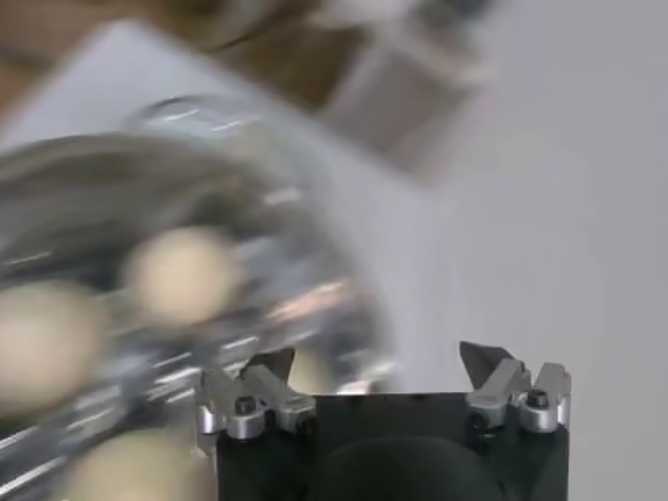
Tell me how far into the scene pixel <614, 282> sits, measured from the camera. Use meters. Just the number.
0.486
what is distance of pixel <342, 113> to the camera
Use meters. Just the number.
0.834
how far away is pixel <482, 449> from the camera in this shot
Use meters. Just the number.
0.134
